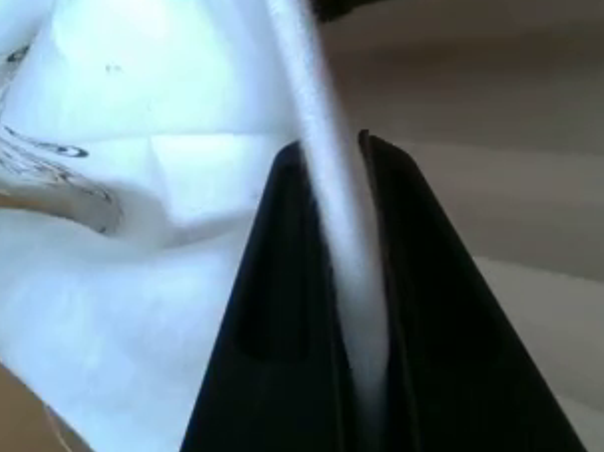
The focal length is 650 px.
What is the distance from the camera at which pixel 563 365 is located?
2.707 feet

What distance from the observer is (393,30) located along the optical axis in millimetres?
844

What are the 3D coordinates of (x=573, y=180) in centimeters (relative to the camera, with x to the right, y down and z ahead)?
(28.8, -4.9, 68.8)

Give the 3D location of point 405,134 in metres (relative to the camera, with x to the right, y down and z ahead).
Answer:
(0.146, -0.129, 0.908)

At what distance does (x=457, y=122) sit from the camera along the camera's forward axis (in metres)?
0.809

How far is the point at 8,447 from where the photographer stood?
1282 millimetres

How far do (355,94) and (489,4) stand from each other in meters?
0.305

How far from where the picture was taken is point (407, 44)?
2.722 ft

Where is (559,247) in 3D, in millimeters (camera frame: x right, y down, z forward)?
(295, 25, 748)

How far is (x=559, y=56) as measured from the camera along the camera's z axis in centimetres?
64.7

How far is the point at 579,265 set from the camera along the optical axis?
0.733 meters

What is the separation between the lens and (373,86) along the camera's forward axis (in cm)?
93.2

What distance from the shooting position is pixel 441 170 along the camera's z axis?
2.874ft

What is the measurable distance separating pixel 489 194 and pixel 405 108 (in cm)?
16.9

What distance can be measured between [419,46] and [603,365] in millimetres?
440

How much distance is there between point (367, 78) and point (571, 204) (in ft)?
1.163
